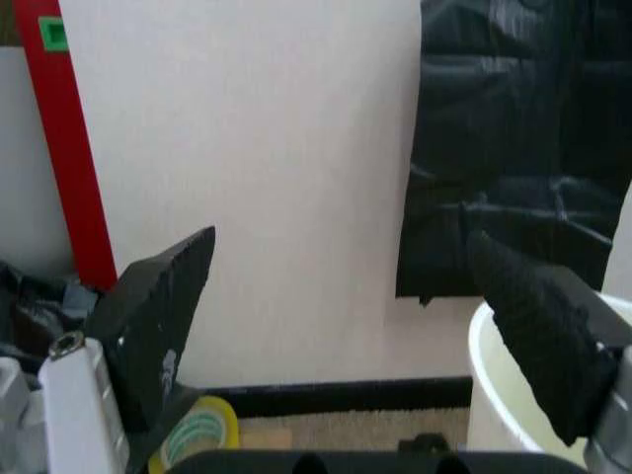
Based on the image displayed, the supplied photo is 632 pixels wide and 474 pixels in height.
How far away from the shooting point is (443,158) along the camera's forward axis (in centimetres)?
40.3

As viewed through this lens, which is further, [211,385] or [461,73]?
[211,385]

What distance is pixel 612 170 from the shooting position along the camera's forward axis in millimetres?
421

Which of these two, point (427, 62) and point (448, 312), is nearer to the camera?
point (427, 62)

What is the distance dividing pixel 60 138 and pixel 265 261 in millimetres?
433

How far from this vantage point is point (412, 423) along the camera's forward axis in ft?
1.924

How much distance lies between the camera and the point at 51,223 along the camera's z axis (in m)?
0.701

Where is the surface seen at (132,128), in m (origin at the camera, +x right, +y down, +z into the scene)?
(-0.265, -0.122, 0.452)

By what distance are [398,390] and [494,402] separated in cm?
34.8

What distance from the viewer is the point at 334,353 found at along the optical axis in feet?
1.877

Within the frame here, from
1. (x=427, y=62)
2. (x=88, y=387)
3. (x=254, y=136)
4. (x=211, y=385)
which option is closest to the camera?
(x=88, y=387)

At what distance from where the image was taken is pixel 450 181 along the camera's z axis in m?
0.415

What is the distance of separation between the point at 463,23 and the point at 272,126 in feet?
0.848

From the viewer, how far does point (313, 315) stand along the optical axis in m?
0.549

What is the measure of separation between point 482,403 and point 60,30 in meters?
0.739

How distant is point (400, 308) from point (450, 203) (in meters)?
0.179

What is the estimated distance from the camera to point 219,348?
56.2cm

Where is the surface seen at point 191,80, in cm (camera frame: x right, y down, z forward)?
(-17.5, -16.7, 43.6)

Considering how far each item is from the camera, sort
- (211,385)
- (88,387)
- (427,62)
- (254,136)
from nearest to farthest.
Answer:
(88,387) → (427,62) → (254,136) → (211,385)

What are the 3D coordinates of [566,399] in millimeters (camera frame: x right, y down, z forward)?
(61, 29, 79)

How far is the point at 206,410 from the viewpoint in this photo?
19.20 inches

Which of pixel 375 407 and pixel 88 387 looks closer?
pixel 88 387

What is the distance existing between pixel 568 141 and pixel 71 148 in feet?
2.653
